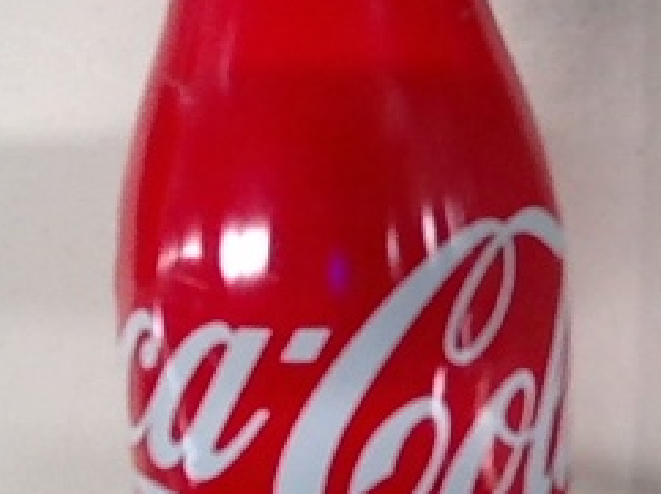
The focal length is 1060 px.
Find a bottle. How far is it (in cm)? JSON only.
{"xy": [337, 257], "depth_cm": 10.0}
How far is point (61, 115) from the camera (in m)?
0.194
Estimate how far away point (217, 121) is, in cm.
10.3
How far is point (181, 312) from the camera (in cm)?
10.3
